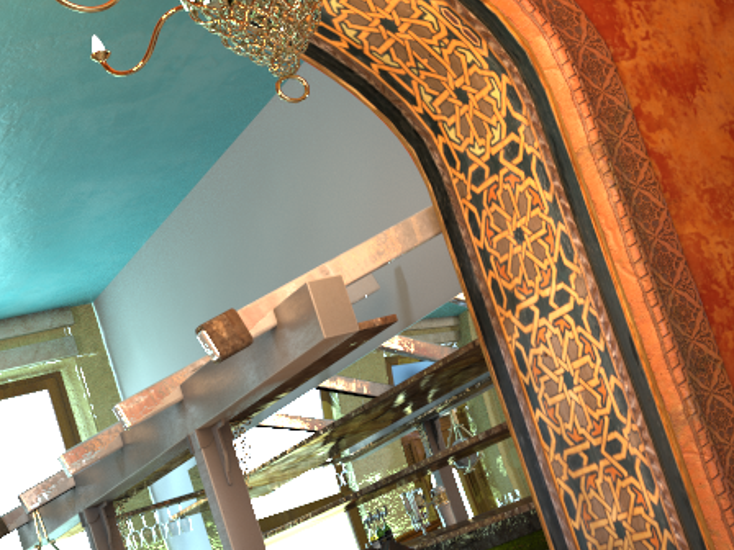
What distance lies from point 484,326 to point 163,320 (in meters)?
5.51

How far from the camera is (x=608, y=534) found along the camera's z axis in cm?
598

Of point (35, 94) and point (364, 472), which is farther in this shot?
point (364, 472)

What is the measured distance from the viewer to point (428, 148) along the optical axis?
261 inches

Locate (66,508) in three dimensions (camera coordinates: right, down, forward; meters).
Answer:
(-1.95, 1.55, 9.52)

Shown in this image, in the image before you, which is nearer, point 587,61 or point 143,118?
point 587,61

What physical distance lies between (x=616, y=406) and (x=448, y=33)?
1778 millimetres

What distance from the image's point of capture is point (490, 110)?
616 centimetres

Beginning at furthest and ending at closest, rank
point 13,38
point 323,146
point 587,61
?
point 323,146 > point 13,38 > point 587,61

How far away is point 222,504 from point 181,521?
379 cm

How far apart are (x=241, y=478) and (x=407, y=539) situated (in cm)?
169

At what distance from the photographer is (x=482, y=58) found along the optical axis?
604cm

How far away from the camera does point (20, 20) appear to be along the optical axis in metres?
7.09

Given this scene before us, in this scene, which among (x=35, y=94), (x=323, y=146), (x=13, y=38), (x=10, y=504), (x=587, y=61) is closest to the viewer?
(x=587, y=61)

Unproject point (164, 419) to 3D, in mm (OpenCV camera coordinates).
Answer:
(-1062, 785, 7676)

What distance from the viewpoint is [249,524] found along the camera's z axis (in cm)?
728

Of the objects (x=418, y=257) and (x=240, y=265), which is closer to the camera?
(x=418, y=257)

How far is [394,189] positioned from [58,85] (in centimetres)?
194

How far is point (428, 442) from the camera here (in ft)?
26.9

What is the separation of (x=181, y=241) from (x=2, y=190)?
1.88 meters

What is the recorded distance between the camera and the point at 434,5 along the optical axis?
5.99m

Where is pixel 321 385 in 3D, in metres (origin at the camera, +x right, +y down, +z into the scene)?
(-0.28, 0.73, 9.26)

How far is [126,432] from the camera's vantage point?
8.22 metres
